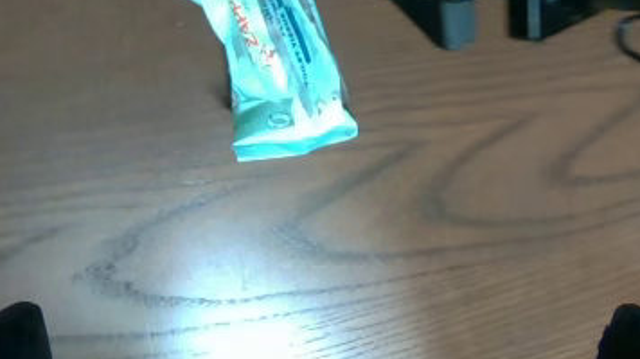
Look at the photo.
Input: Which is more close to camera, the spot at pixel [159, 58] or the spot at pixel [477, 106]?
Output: The spot at pixel [159, 58]
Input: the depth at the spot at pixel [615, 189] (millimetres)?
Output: ~425 mm
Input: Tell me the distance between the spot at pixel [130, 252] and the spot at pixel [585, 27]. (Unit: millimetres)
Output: ~332 mm
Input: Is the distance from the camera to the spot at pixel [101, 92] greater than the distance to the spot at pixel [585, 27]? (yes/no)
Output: No
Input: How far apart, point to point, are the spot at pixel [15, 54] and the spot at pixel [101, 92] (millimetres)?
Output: ~48 mm
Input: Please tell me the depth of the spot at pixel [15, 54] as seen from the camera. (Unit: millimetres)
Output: ~307 mm
